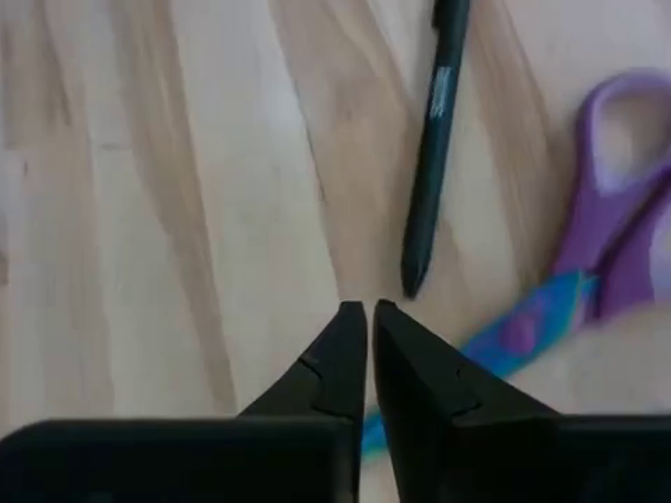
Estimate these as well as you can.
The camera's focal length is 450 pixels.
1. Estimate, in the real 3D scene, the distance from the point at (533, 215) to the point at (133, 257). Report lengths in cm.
~14.9cm
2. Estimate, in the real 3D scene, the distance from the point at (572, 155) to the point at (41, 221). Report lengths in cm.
~21.0cm
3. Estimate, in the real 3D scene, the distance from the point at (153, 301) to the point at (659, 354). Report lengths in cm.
~17.1cm
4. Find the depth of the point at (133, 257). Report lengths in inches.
Close to 7.0in.
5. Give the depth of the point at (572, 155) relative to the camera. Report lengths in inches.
Maybe 6.0in.
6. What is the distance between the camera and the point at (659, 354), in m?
Somewhere near 0.136m.
